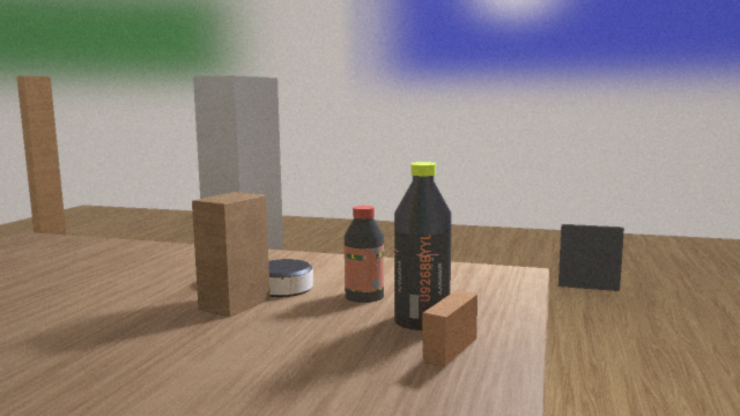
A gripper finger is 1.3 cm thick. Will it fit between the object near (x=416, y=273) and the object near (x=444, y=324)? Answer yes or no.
yes
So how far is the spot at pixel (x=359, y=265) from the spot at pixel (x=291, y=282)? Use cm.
10.3 cm
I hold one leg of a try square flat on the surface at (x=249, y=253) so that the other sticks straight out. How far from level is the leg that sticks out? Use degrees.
0°
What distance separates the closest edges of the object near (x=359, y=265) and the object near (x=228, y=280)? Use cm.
10.4 cm
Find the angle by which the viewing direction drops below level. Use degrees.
11°
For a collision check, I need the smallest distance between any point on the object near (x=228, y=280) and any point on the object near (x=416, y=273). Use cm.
18.6 cm
